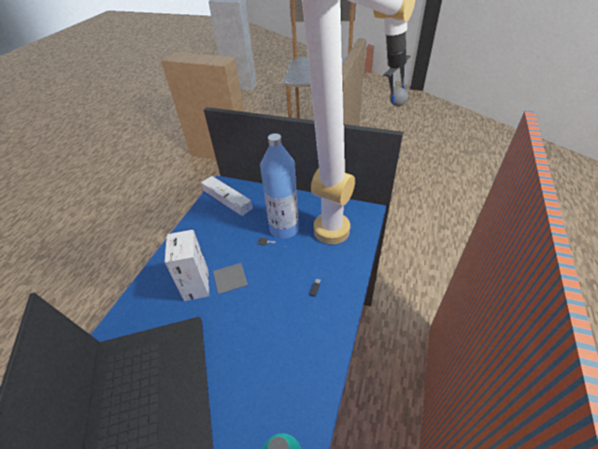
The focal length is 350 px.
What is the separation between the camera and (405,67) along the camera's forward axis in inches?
42.80

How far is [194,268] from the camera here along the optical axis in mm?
822

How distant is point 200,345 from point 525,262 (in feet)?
2.227

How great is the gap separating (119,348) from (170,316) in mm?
126

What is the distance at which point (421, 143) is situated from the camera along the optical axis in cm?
249.4

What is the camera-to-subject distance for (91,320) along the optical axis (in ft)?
5.287

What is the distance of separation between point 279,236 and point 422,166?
5.251ft

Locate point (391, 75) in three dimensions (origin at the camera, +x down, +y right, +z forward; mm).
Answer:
(-436, 269, 1035)

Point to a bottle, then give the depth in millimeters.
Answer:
[279,189], 903 millimeters

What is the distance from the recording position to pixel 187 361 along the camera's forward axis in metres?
0.775

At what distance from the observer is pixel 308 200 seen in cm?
114.8

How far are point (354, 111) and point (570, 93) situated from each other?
1.452 m

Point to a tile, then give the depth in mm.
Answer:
[230, 278], 940 mm

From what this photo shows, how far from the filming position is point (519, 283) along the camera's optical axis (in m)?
0.629

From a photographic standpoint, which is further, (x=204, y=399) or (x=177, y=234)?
(x=177, y=234)

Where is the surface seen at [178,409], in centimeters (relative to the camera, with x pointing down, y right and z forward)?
(36.8, -24.0, 70.6)

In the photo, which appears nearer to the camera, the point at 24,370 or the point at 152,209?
the point at 24,370

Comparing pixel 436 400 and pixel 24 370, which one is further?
pixel 436 400

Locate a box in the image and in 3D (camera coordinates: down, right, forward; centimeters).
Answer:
(227, 195), at (-9.1, -22.8, 112.6)

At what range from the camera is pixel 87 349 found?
2.507 feet
